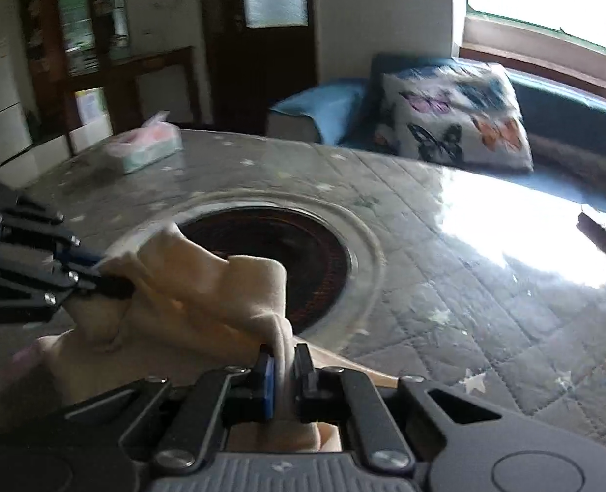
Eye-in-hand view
Q1. Find the blue sofa and give the pixel.
A1. (322,108)

